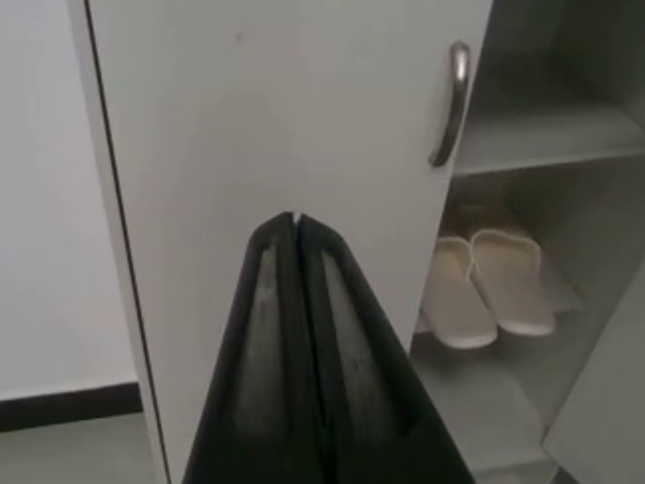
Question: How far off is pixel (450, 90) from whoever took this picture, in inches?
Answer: 18.0 inches

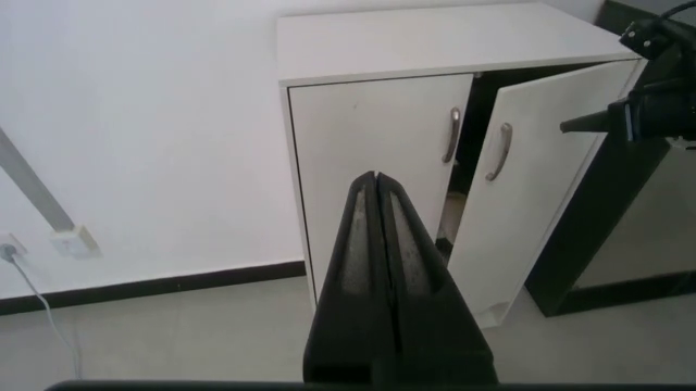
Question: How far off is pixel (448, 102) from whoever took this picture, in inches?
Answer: 19.6 inches

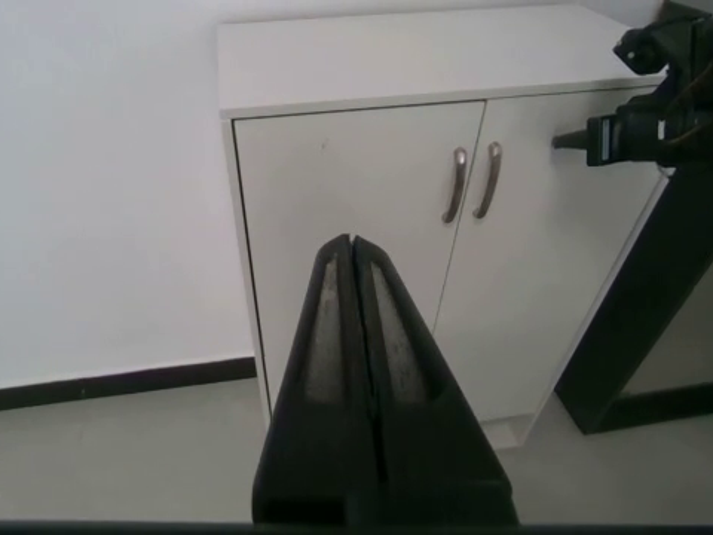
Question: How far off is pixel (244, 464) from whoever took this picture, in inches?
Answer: 39.1 inches

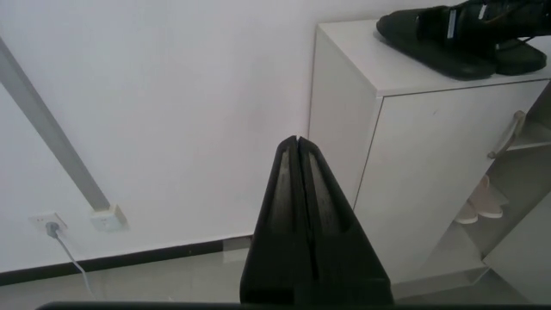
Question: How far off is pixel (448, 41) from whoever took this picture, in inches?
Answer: 15.3 inches

